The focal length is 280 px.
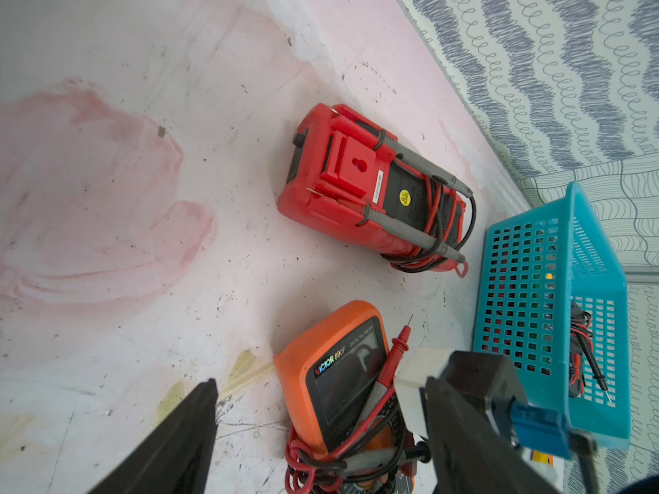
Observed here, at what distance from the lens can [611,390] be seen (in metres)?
0.476

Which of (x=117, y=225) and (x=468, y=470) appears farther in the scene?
(x=117, y=225)

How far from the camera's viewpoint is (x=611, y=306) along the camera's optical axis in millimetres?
508

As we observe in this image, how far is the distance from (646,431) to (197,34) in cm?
95.2

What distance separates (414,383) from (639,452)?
75.6 cm

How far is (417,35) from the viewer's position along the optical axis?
0.337 m

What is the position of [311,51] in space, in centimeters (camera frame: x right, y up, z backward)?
(-1.6, 15.9, -23.7)

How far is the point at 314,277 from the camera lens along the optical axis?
0.230 meters

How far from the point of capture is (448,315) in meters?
0.349

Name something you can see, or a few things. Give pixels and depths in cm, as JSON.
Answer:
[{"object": "red multimeter", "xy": [360, 189], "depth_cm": 19.3}, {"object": "teal basket", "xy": [531, 278], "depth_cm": 33.6}]

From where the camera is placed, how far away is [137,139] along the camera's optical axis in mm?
157

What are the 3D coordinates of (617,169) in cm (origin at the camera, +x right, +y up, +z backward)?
(46.4, 11.8, -45.7)

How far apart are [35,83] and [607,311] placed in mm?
764

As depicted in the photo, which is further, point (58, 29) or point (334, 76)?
point (334, 76)

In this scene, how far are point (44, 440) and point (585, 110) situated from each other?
620mm

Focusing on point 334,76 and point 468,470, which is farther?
point 334,76

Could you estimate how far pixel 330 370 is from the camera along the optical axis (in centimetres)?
18.1

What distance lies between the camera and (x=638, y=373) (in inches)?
24.38
